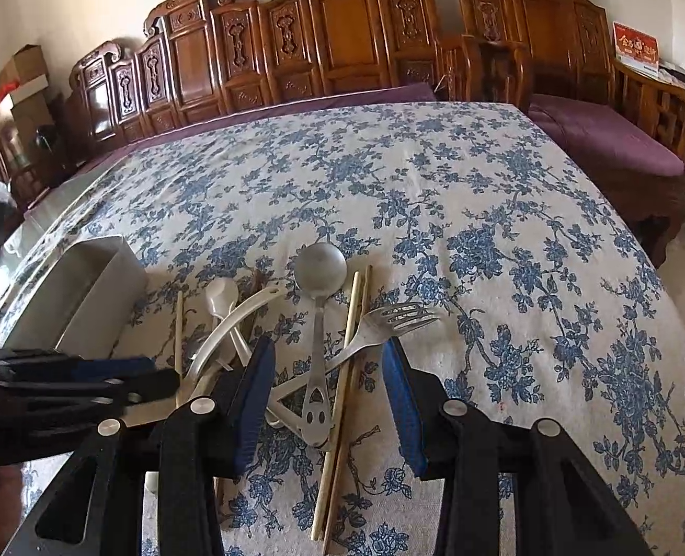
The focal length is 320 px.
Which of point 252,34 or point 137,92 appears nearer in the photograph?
point 252,34

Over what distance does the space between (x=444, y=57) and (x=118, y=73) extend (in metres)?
1.594

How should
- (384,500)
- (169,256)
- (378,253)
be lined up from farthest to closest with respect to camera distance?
(169,256)
(378,253)
(384,500)

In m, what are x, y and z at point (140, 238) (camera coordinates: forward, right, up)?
(0.364, -0.265, 0.050)

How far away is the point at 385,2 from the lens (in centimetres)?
87.8

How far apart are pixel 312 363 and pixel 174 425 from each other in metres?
0.138

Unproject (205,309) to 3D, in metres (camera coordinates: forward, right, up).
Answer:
(0.259, -0.118, -0.027)

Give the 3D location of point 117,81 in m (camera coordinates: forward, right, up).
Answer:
(1.160, -1.191, 1.040)

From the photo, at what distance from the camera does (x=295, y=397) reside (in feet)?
0.627

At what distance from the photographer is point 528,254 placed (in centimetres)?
24.6

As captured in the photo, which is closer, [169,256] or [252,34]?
[169,256]

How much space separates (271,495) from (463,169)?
14.93 inches

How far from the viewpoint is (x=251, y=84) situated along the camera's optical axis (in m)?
1.138

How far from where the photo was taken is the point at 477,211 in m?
0.296

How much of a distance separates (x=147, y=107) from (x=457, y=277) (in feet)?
5.522

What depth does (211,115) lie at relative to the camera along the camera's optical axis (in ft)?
4.031

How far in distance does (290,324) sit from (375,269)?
82mm

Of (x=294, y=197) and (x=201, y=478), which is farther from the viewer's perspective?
(x=294, y=197)

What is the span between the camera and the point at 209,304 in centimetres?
25.0

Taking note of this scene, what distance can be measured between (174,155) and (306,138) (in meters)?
0.308

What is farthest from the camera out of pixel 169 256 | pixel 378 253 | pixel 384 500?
pixel 169 256

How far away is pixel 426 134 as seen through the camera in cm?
44.7

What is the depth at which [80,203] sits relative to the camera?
20.75 inches
